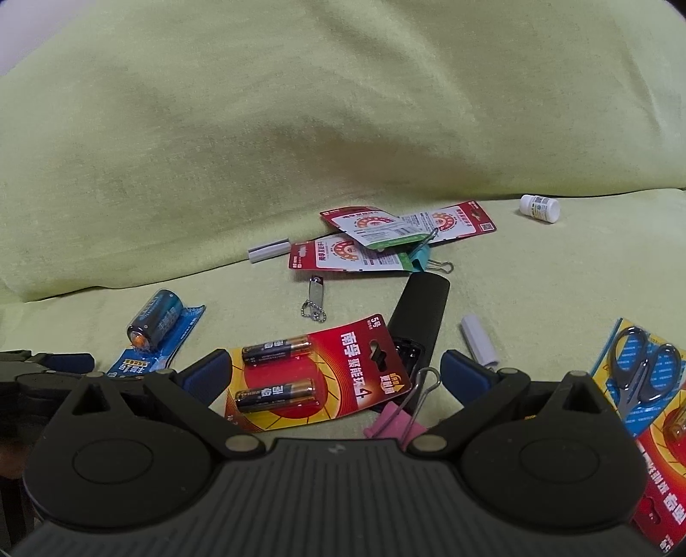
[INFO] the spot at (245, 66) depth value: 0.275 m
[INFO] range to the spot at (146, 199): 0.320 m
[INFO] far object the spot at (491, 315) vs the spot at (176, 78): the spot at (176, 78)
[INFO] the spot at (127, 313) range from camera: 0.309 m
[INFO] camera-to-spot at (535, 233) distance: 0.297 m
